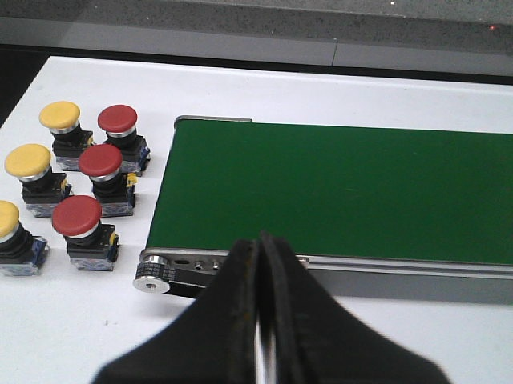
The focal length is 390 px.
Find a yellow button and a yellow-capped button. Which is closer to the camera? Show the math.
Yellow button: at (59, 115), depth ≈ 39.0 cm
Yellow-capped button: at (10, 214), depth ≈ 31.6 cm
Compare the depths: 31.6 < 39.0
Closer: yellow-capped button
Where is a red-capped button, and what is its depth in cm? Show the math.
Location: (77, 214)
Edges: (52, 215), (100, 215)
Size in pixels = 100 − 52 = 48 px
Real size ≈ 3.7 cm
Distance = focal length × real size ÷ size in pixels = 390 × 3.7 ÷ 48 = 30.1 cm
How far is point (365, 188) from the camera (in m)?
0.35
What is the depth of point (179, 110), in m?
0.51
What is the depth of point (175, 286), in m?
0.31
